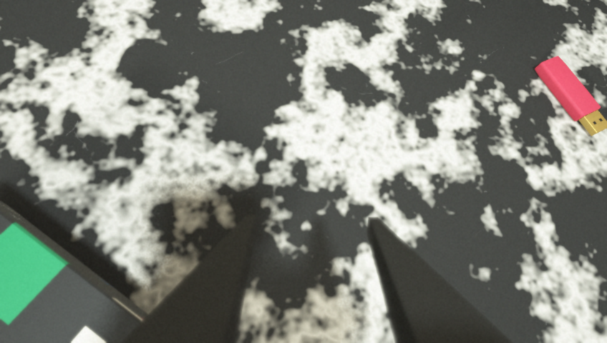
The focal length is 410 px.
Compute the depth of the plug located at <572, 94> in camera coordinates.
About 24.5 cm.
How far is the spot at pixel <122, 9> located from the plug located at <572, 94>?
~26.5 cm
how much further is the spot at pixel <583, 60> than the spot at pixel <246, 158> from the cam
Depth difference is 6.1 cm.
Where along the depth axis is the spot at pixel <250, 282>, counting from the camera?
Estimated at 18.5 cm.
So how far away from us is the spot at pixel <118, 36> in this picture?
22.4 cm.
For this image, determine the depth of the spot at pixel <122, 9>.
I'd say 23.1 cm.
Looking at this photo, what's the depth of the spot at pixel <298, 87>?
That's 22.8 cm.
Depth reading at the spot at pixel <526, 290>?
That's 20.3 cm.
